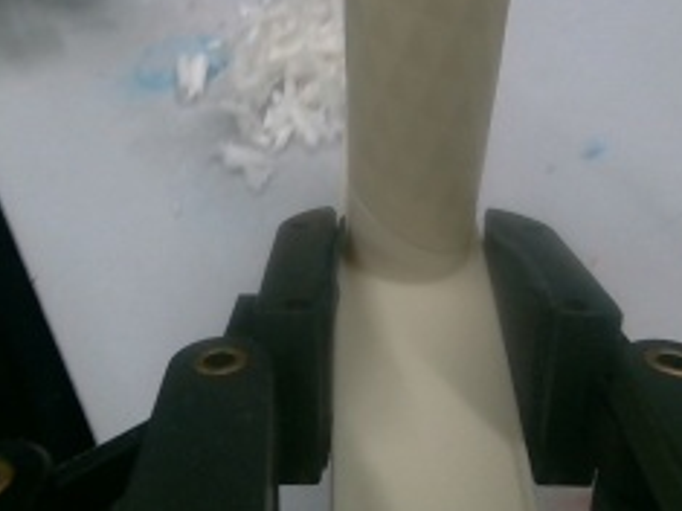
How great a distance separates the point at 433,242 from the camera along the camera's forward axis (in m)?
0.094

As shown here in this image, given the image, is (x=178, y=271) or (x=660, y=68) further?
(x=660, y=68)

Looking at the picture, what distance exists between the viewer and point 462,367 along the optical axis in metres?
0.087

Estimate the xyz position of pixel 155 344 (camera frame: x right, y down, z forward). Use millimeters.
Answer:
(-67, 32, 231)

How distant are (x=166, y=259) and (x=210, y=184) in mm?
42

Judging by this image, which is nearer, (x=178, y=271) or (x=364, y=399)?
(x=364, y=399)

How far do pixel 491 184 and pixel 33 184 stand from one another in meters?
0.202

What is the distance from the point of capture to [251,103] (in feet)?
0.992

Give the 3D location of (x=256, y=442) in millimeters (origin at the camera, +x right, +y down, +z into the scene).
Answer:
(-8, 18, 60)

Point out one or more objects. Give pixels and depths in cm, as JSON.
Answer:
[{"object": "brush", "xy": [428, 332], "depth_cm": 9.1}]

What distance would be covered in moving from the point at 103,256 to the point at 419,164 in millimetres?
201

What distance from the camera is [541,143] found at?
0.278m

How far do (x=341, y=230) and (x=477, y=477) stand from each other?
0.047 metres

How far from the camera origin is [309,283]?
0.084 metres

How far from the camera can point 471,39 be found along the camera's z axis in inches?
2.96

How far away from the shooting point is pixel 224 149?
28.7cm

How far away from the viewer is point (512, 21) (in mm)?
333

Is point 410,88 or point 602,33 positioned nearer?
point 410,88
